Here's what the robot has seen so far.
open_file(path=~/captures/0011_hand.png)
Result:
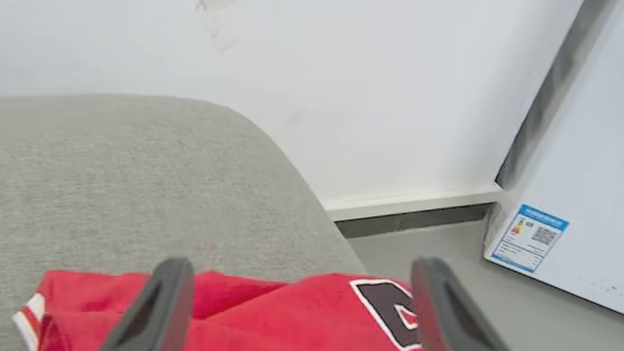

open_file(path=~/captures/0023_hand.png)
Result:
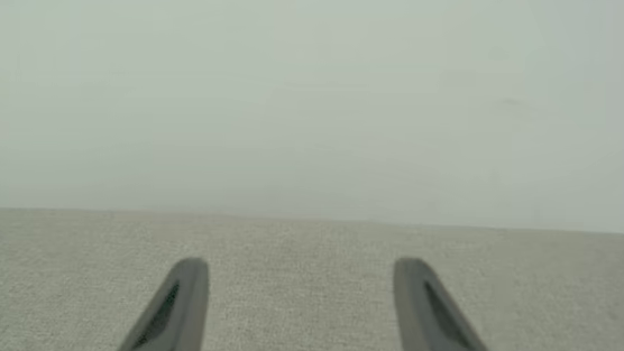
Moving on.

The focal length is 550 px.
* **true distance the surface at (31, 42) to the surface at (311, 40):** 332mm
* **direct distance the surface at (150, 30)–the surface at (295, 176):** 235mm
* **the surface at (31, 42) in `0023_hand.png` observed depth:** 657mm
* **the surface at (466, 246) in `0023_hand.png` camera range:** 466mm
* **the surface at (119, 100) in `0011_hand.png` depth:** 420mm
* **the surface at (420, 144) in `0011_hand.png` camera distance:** 807mm
